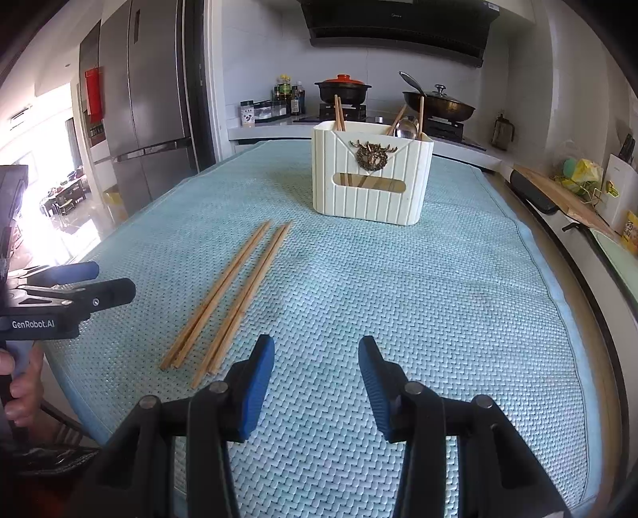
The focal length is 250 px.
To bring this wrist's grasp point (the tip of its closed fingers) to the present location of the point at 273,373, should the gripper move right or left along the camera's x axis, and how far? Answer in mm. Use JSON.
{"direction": "left", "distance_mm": 32}

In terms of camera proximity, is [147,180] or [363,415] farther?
[147,180]

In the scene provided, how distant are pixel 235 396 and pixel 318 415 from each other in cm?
9.5

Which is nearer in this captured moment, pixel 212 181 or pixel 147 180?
pixel 212 181

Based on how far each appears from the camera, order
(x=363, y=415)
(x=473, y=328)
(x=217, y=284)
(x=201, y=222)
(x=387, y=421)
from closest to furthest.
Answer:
1. (x=387, y=421)
2. (x=363, y=415)
3. (x=473, y=328)
4. (x=217, y=284)
5. (x=201, y=222)

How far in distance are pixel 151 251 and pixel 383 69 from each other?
1338 millimetres

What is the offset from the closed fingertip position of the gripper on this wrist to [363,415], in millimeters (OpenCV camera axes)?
(32, 59, 16)

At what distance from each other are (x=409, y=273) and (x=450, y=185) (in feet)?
1.193

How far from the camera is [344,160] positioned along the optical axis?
0.933 ft

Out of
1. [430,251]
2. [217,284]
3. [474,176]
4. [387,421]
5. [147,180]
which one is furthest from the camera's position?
[147,180]

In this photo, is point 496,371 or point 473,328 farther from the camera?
point 473,328

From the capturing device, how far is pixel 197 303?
0.224m

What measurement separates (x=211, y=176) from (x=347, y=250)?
427 mm

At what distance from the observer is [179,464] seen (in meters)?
0.108

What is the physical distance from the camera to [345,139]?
0.869ft

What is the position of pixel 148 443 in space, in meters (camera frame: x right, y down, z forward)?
(-0.049, 0.049, 0.046)

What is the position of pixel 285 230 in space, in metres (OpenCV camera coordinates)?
(-0.038, -0.057, 0.309)

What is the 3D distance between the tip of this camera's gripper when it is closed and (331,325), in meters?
0.077

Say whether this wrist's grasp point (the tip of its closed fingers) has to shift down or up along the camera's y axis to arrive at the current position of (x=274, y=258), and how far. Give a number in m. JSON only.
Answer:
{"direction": "up", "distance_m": 0.056}

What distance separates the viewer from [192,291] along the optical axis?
0.774 feet

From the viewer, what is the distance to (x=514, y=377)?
0.149m

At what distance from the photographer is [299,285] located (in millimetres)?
238

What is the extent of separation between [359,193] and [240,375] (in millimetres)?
284

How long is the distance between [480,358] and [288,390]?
16.4cm

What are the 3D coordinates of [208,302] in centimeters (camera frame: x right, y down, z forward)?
(-10.3, 2.5, 22.0)

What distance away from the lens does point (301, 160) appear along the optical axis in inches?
22.67

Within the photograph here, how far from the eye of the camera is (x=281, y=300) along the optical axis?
22.5cm
